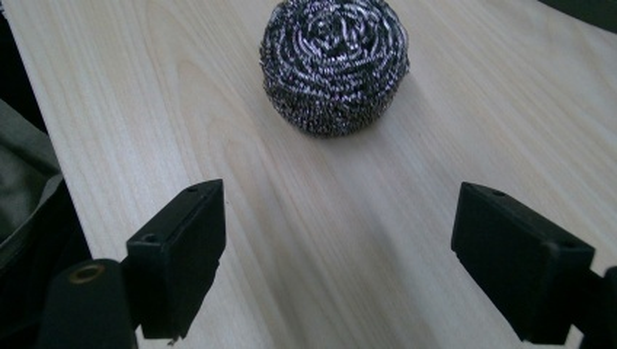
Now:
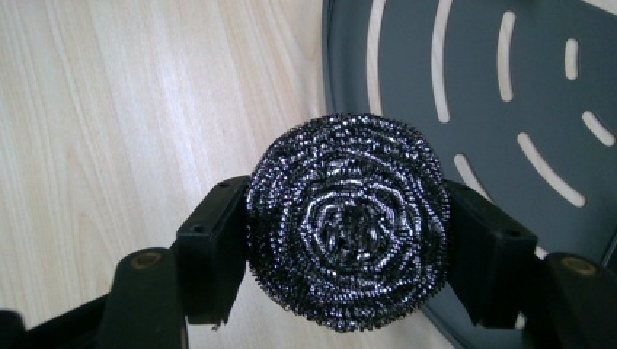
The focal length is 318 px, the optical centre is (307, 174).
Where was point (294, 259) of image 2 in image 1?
moved
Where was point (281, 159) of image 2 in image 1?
moved
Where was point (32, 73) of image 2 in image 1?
out of view
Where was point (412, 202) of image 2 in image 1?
moved
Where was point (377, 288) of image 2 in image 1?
moved
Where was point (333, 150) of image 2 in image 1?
moved
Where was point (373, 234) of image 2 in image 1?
moved
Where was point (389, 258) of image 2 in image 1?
moved
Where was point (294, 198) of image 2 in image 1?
moved
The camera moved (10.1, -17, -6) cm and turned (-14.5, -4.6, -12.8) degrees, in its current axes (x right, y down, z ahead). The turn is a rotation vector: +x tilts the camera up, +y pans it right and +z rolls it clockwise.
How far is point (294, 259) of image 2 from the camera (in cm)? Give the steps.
Match in image 1: it moved, so can't triangulate
Estimated depth ≈ 6.8 cm
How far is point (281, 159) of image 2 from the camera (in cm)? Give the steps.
Match in image 1: it moved, so can't triangulate
Estimated depth ≈ 7.2 cm
